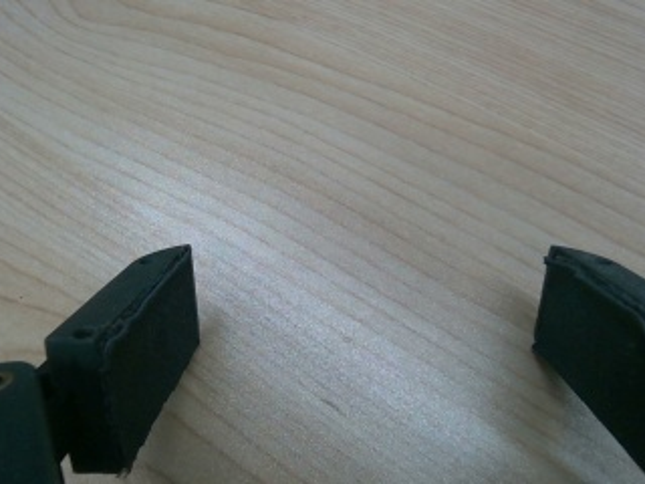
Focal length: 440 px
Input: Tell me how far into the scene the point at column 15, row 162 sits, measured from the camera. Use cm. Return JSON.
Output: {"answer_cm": 12.8}
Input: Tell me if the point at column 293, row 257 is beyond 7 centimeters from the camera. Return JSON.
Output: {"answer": true}
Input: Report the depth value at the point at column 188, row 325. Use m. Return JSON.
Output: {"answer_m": 0.083}
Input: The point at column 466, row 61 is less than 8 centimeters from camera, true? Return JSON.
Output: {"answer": false}
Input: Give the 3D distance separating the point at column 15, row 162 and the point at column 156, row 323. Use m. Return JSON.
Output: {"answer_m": 0.091}
